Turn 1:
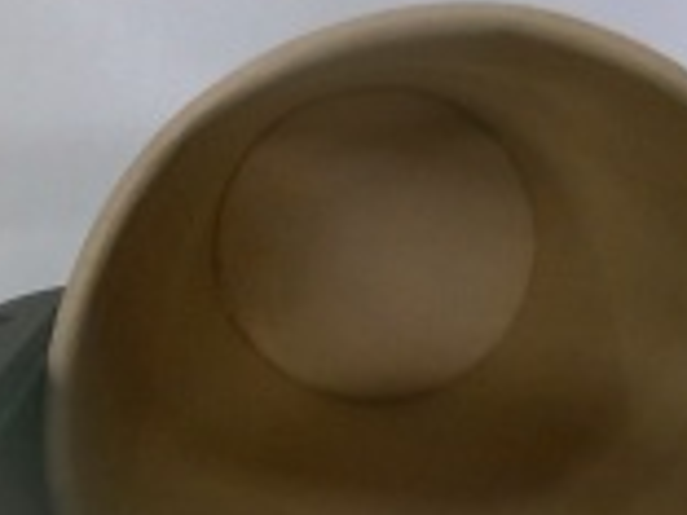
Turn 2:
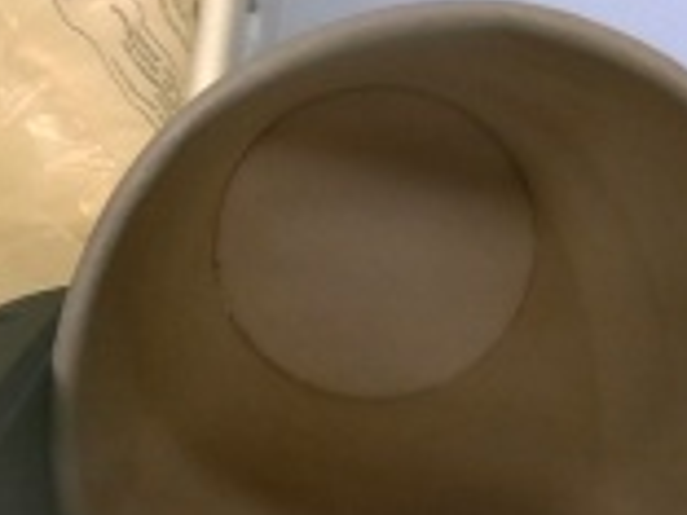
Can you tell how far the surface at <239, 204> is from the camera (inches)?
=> Looks like 5.9 in.
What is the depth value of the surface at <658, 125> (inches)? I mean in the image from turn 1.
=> That's 3.4 in.
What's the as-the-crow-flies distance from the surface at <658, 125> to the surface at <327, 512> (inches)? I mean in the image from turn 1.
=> Roughly 2.6 in in a straight line.
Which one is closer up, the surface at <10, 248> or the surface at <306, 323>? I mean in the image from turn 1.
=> That would be the surface at <306, 323>.
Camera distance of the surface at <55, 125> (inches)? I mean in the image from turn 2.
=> The surface at <55, 125> sits about 14.4 in away.
